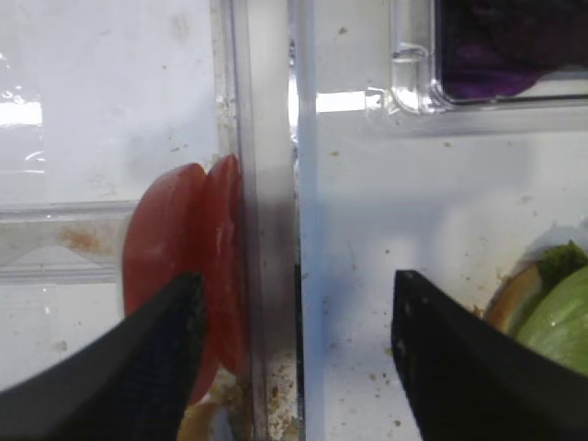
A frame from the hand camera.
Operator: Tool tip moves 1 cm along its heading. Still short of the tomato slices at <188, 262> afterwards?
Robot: Yes.
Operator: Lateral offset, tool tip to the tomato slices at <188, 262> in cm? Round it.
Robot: Left: 3 cm.
